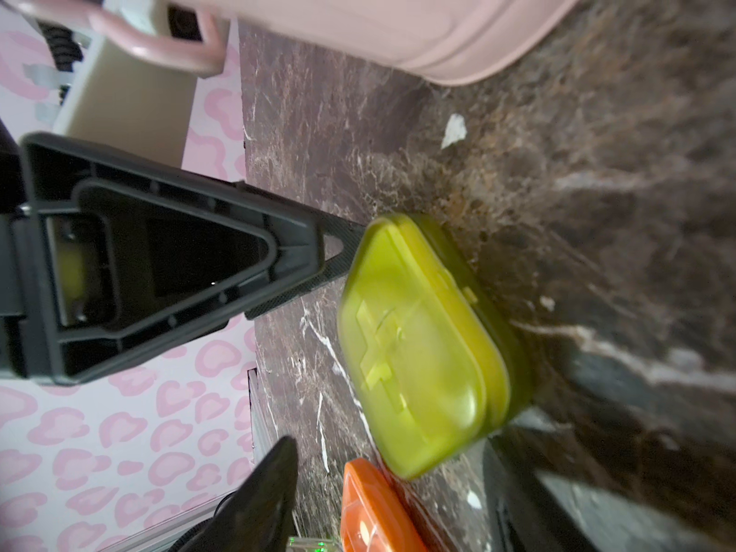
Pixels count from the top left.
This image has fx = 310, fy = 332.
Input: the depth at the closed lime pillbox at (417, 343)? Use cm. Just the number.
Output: 9.0
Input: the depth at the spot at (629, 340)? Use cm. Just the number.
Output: 6.0
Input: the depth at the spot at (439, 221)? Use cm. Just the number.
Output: 10.6
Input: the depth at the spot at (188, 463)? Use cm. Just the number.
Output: 61.6
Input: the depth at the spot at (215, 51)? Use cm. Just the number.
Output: 6.4
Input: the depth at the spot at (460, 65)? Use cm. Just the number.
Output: 7.8
